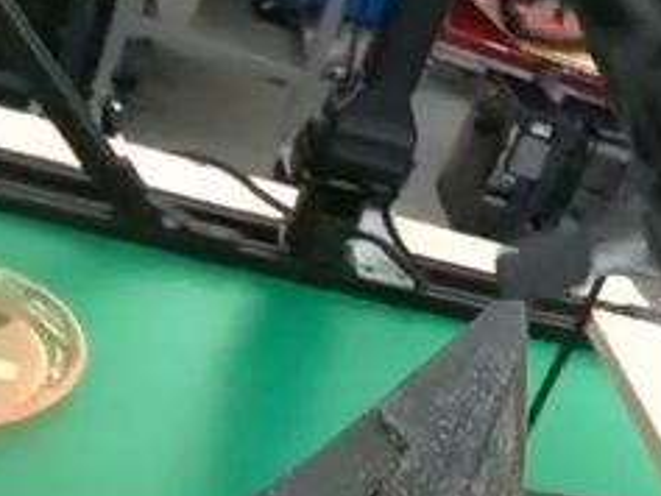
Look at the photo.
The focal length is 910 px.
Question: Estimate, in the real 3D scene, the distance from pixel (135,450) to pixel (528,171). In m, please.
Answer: 2.557 meters

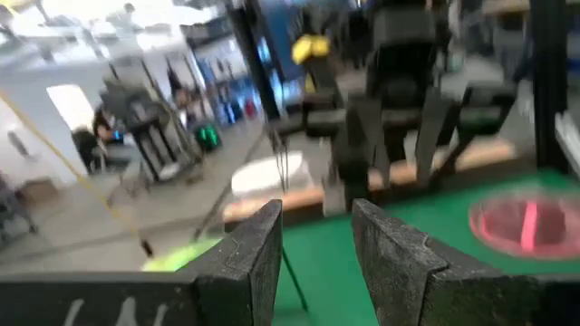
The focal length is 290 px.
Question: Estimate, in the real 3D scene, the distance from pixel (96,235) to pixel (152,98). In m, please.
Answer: 1.858 meters

